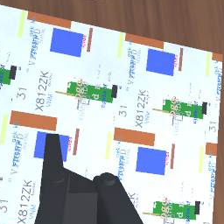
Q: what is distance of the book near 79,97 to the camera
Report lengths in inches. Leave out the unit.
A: 9.1
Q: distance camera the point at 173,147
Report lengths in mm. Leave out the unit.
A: 255
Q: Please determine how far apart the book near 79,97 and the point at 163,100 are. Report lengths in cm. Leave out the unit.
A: 6.3
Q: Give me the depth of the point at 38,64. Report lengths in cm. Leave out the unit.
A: 22.3
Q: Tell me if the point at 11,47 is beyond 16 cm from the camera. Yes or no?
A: Yes
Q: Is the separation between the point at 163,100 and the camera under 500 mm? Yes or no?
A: Yes
